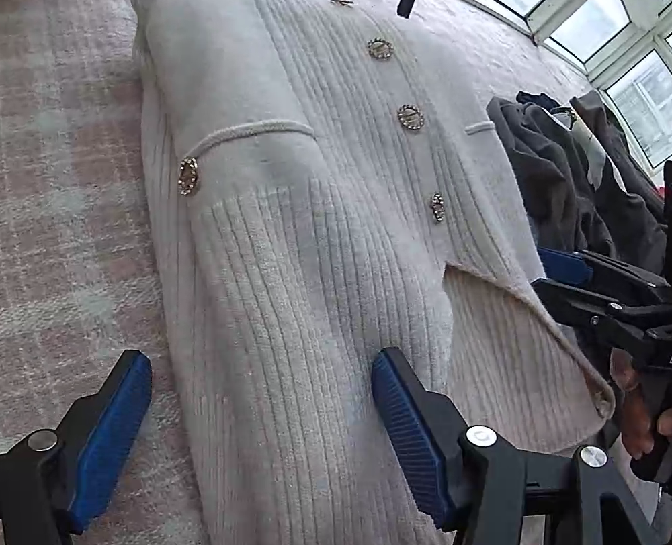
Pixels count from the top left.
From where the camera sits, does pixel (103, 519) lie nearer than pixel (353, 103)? Yes.
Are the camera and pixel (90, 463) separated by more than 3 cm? Yes.
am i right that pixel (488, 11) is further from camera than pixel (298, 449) Yes.
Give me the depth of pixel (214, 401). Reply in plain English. In camera coordinates, pixel (214, 401) has a depth of 10.9 cm.
